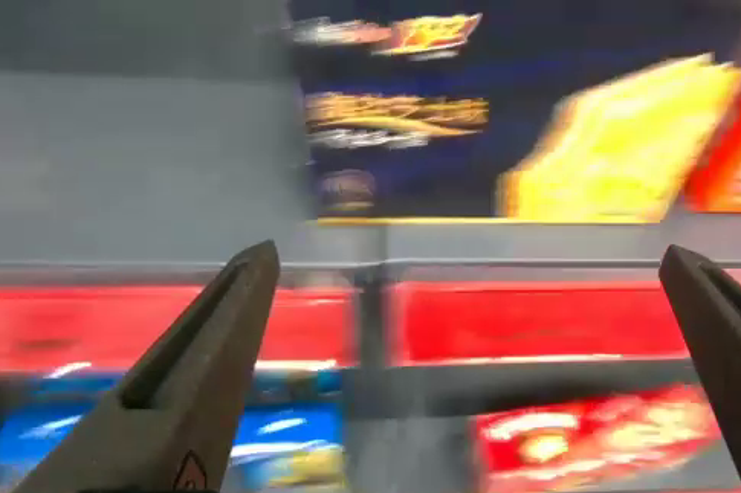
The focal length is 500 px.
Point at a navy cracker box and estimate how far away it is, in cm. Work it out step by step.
Location: (503, 109)
Endpoints: (306, 111), (724, 111)
Apparent span = 724 - 306 = 418 px
Physical span ≈ 15.5 cm
Distance from the camera = focal length × physical span / apparent span = 500 × 15.5 / 418 = 18.5 cm
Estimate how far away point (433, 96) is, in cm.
17.5
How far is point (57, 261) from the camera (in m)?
0.200
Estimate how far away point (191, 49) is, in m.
0.288
